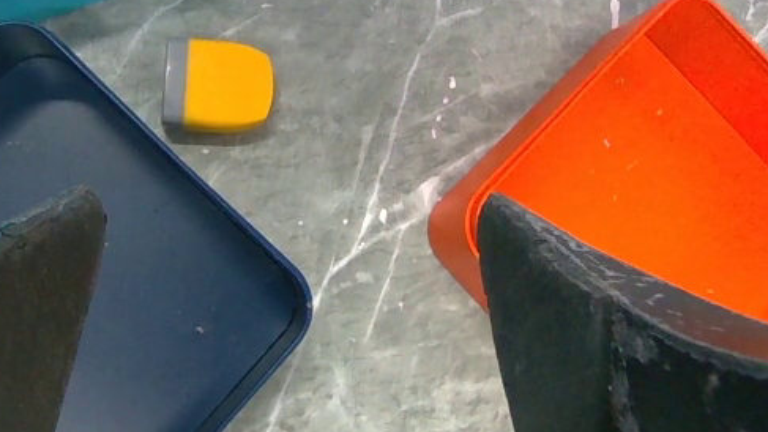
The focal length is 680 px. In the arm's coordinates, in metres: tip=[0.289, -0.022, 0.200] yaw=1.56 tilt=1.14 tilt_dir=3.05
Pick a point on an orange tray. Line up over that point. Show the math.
Orange tray: pixel (677, 155)
Where the gripper would land: (233, 251)
Gap right in the picture ≈ 0.246 m
Gap up in the picture ≈ 0.059 m
Picture right, in the arm's axes = (cos(yaw), sin(yaw)) = (cos(1.56), sin(1.56)) = (0.011, 1.000)
Picture up, in the arm's axes = (-sin(yaw), cos(yaw)) = (-1.000, 0.011)
Move = gap right × picture right + gap up × picture up = 0.246 × (0.011, 1.000) + 0.059 × (-1.000, 0.011) = (-0.056, 0.247) m
Target = tip + move = (0.289, -0.022) + (-0.056, 0.247) = (0.233, 0.225) m
Length of the move = √((-0.056)² + 0.247²) = 0.253 m
Lined up already (within 0.02 m)? 0.253 ≥ 0.02, so no
